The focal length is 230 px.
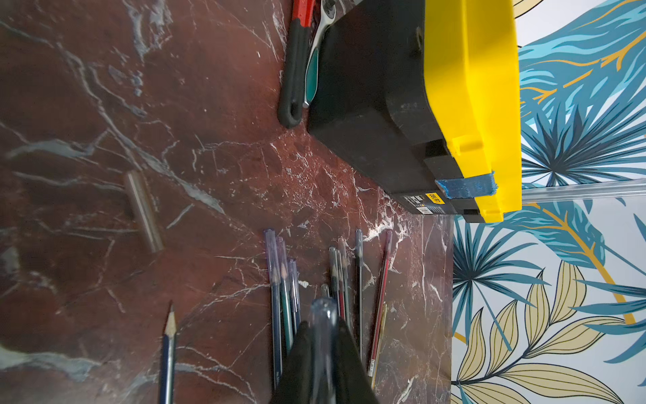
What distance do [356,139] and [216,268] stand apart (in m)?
0.17

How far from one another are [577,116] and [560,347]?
54.3 cm

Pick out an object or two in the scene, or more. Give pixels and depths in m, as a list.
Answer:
- translucent cap [323,309]: 0.093 m
- loose cap [144,209]: 0.135 m
- counter [104,104]: 0.128 m

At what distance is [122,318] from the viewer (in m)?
0.13

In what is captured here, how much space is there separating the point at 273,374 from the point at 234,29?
0.28 metres

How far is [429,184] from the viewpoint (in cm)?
32.3

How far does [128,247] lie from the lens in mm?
132

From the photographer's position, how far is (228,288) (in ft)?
0.57

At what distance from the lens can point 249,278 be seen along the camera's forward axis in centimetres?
18.8

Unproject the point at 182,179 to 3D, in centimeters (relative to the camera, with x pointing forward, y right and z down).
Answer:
(15.6, -9.7, -1.4)

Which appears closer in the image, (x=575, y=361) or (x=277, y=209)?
(x=277, y=209)

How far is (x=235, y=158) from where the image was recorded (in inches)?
7.35

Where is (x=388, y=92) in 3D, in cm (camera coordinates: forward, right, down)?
(16.8, 4.9, -7.6)

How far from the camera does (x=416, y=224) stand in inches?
20.15

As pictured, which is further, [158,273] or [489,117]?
[489,117]

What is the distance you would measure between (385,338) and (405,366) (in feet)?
0.36

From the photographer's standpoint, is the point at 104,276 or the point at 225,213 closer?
the point at 104,276

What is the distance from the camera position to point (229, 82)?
0.614 feet
